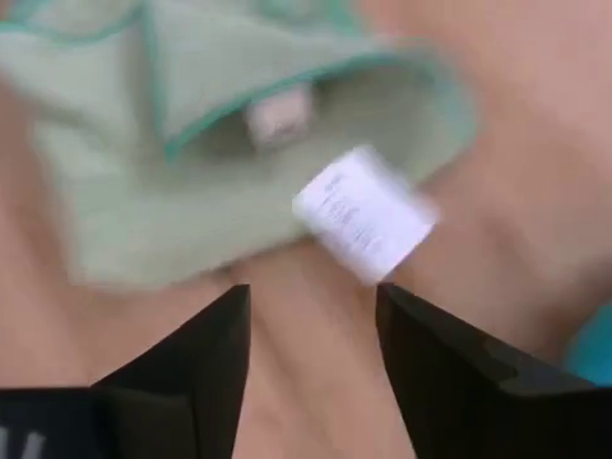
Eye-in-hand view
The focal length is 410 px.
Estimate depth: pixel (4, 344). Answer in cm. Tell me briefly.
Seen from the camera, pixel (4, 344) lies at a depth of 25.0 cm.
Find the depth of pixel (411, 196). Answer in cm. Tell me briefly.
Relative to the camera, pixel (411, 196) sits at a depth of 19.4 cm.
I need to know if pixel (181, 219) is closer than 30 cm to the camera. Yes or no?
yes
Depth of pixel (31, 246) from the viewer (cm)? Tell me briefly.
The distance between the lens and pixel (31, 246) is 24.7 cm.
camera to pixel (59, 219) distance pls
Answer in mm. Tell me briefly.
Pixel (59, 219) lies at roughly 243 mm from the camera.
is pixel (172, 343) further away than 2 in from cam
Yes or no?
yes
